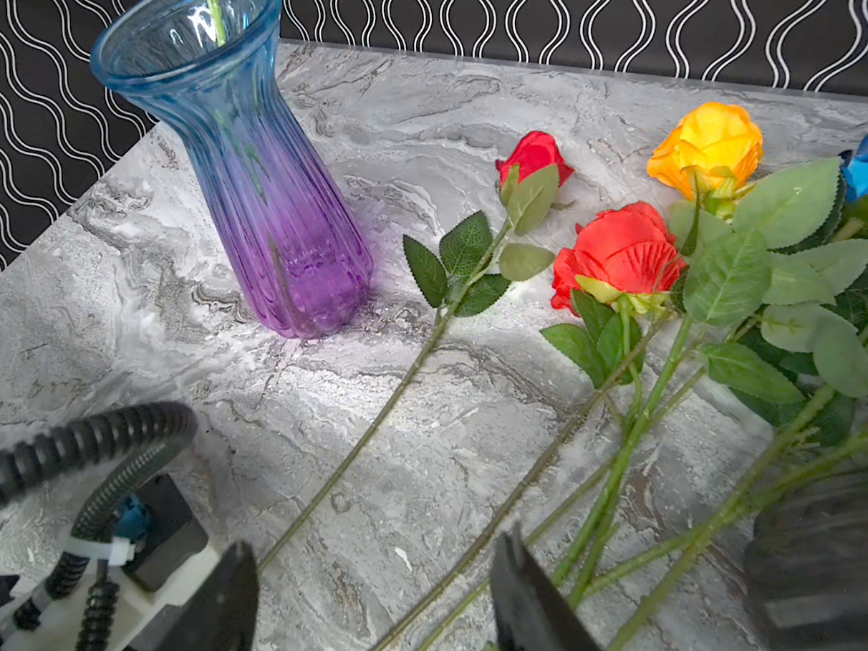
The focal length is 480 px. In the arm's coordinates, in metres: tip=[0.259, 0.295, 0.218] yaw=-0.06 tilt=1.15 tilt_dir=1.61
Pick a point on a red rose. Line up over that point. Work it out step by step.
Red rose: at (624, 252)
Where the gripper would land: (456, 649)
Error right in the picture ≈ 0.136 m
Error up in the picture ≈ 0.189 m
Picture right, in the arm's axes = (cos(yaw), sin(yaw)) = (cos(-0.06), sin(-0.06)) = (0.998, -0.060)
Picture up, in the arm's axes = (-sin(yaw), cos(yaw)) = (0.060, 0.998)
Move = error right * picture right + error up * picture up = 0.136 * (0.998, -0.060) + 0.189 * (0.060, 0.998) = (0.147, 0.180) m
Goal = tip + move = (0.259, 0.295) + (0.147, 0.180) = (0.406, 0.475) m
Distance to move = sqrt(0.147^2 + 0.180^2) = 0.232 m
Lined up before moving (within 0.02 m)? 0.232 >= 0.02, so no
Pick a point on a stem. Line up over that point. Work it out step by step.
Stem: at (448, 314)
Where the gripper would land: (456, 649)
Error right in the picture ≈ 0.018 m
Error up in the picture ≈ 0.190 m
Picture right, in the arm's axes = (cos(yaw), sin(yaw)) = (cos(-0.06), sin(-0.06)) = (0.998, -0.060)
Picture up, in the arm's axes = (-sin(yaw), cos(yaw)) = (0.060, 0.998)
Move = error right * picture right + error up * picture up = 0.018 * (0.998, -0.060) + 0.190 * (0.060, 0.998) = (0.029, 0.189) m
Goal = tip + move = (0.259, 0.295) + (0.029, 0.189) = (0.288, 0.484) m
Distance to move = sqrt(0.029^2 + 0.189^2) = 0.191 m
Lined up before moving (within 0.02 m)? 0.191 >= 0.02, so no
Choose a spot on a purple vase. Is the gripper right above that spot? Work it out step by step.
Purple vase: at (300, 258)
Where the gripper would land: (456, 649)
Error right in the picture ≈ -0.073 m
Error up in the picture ≈ 0.197 m
Picture right, in the arm's axes = (cos(yaw), sin(yaw)) = (cos(-0.06), sin(-0.06)) = (0.998, -0.060)
Picture up, in the arm's axes = (-sin(yaw), cos(yaw)) = (0.060, 0.998)
Move = error right * picture right + error up * picture up = -0.073 * (0.998, -0.060) + 0.197 * (0.060, 0.998) = (-0.061, 0.201) m
Goal = tip + move = (0.259, 0.295) + (-0.061, 0.201) = (0.198, 0.496) m
Distance to move = sqrt((-0.061)^2 + 0.201^2) = 0.210 m
Lined up (within 0.02 m)? 0.210 >= 0.02, so no
